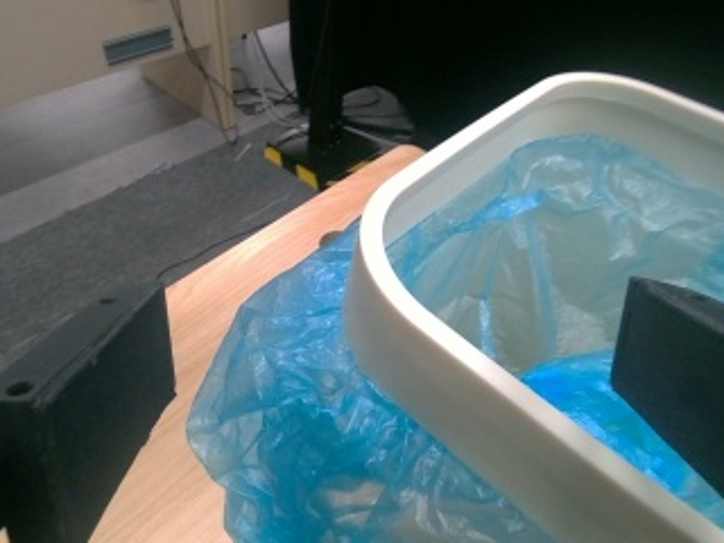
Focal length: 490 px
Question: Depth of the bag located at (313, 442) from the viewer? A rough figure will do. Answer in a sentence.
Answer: The camera's distance to the bag located at (313, 442) comes out to 14 centimeters.

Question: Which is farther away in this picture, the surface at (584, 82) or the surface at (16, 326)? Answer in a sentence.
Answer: As for the surface at (584, 82) and the surface at (16, 326), the farther away is the surface at (16, 326).

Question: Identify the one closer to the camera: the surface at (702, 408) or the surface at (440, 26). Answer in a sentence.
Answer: For the surface at (702, 408) versus the surface at (440, 26), closer to the camera is the surface at (702, 408).

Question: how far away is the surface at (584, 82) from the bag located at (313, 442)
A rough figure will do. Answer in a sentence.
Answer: A straight line from the bag located at (313, 442) to the surface at (584, 82) would be 18 centimeters long.

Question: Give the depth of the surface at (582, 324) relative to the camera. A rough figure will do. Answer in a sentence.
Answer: From where the picture was taken, the surface at (582, 324) is about 22 centimeters away.

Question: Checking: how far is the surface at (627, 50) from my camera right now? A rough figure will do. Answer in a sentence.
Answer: The estimated depth of the surface at (627, 50) from the camera is 106 centimeters.

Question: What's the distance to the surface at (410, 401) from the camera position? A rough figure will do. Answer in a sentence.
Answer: Measured from the camera, the surface at (410, 401) is 12 centimeters away.

